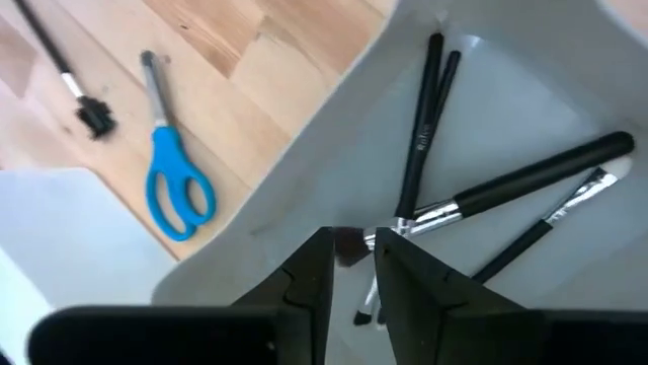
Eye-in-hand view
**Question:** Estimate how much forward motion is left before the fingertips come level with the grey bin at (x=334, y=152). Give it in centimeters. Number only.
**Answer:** 7.9

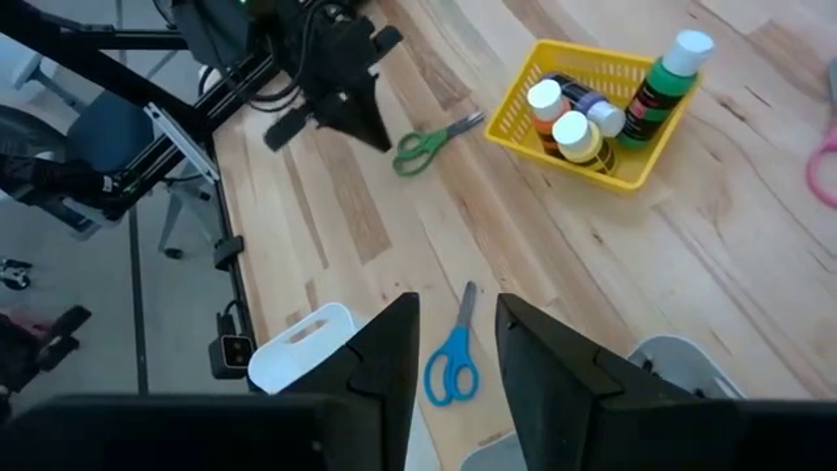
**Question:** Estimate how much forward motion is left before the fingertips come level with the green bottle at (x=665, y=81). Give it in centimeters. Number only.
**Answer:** 25.3

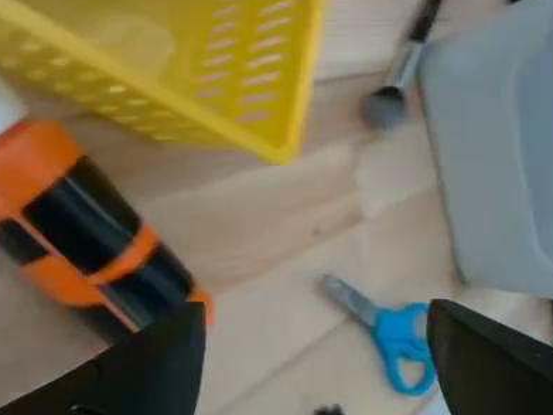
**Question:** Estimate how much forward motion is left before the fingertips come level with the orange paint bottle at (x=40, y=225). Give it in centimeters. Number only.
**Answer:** 1.1

